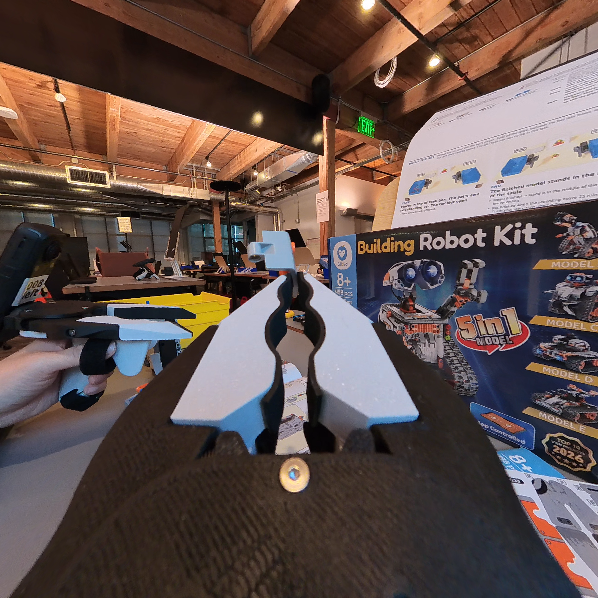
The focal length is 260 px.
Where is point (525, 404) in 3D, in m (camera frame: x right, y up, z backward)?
(0.208, -0.097, -0.236)

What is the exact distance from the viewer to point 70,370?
10.82 inches

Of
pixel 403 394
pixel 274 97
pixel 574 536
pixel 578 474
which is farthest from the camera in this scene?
pixel 274 97

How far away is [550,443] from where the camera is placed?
0.23 meters

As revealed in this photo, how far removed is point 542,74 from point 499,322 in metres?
0.44

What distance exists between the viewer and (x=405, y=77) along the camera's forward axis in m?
3.63

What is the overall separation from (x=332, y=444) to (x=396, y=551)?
233mm

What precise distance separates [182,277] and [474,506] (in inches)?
90.82

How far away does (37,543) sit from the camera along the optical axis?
6.95 inches

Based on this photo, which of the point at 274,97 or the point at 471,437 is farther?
the point at 274,97

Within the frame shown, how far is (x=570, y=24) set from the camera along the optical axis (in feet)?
8.48

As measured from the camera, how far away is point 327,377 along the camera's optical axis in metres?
0.07

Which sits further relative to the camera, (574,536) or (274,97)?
(274,97)

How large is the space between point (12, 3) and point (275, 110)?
7.233ft

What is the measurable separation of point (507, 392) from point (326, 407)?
0.877 ft

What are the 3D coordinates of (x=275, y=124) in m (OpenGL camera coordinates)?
(-0.291, 2.161, -3.132)

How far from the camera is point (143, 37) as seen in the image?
2290mm

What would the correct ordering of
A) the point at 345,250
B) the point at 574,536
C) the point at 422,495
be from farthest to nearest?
the point at 345,250
the point at 574,536
the point at 422,495

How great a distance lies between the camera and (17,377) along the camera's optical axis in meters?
0.23

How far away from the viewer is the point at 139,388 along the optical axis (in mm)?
392

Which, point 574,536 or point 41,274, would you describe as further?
point 41,274

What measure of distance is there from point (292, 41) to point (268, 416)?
4231mm

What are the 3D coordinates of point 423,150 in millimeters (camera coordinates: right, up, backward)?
(225, 269, -458)
